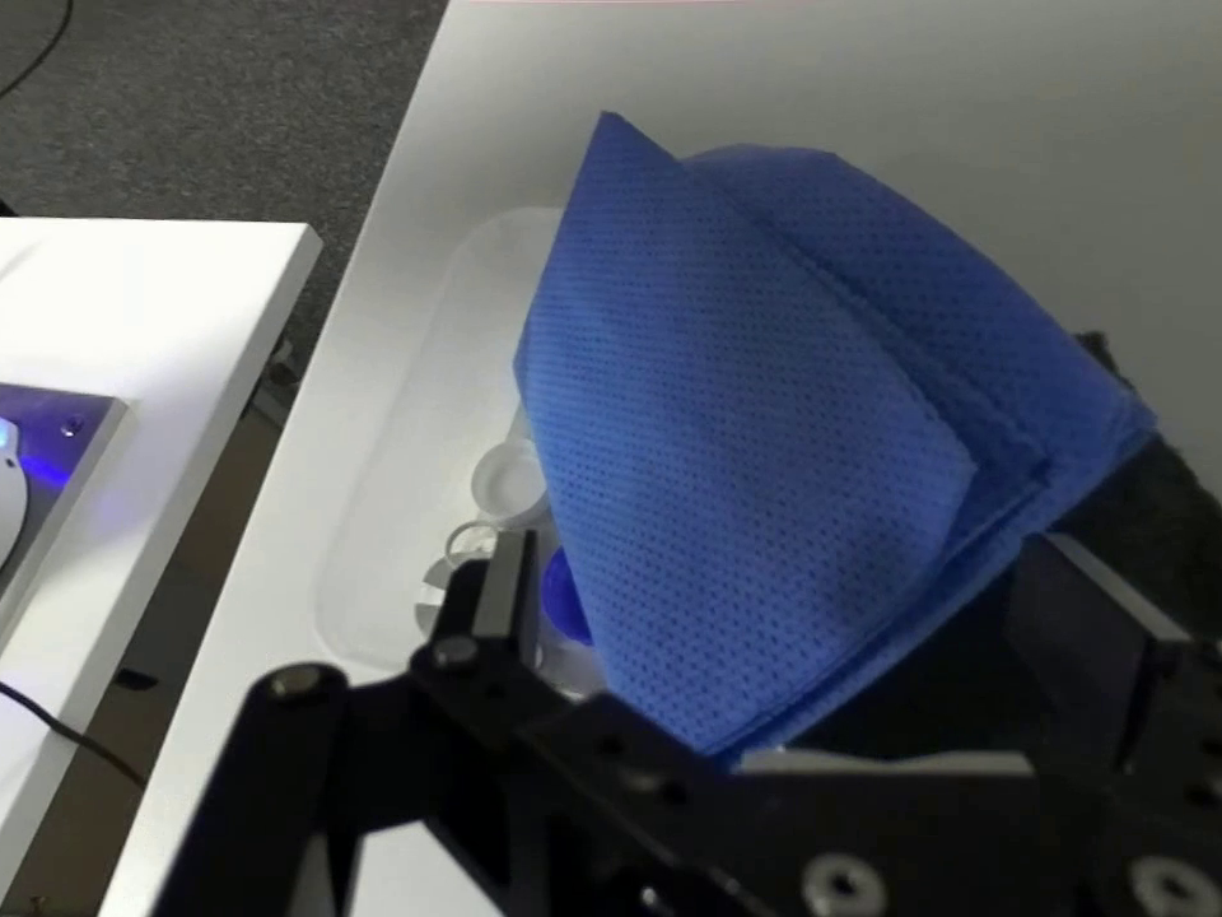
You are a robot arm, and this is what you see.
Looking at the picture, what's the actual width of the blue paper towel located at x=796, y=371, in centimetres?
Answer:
13.1 cm
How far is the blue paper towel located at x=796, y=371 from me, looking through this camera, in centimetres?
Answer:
22.7 cm
